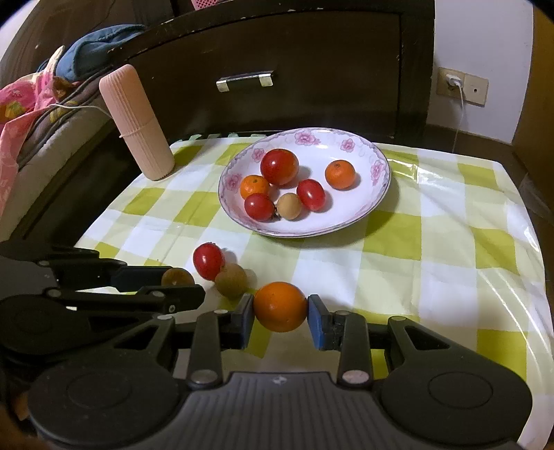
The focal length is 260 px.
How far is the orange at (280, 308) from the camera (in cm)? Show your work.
Actual size: about 2.8 cm
Edges: (280, 281), (280, 332)
Size in pixels = 332 - 281 = 51 px
Depth = focal length * actual size / size in pixels = 260 * 2.8 / 51 = 14.3 cm
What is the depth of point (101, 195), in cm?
41.8
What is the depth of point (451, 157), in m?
0.27
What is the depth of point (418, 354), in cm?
6.2
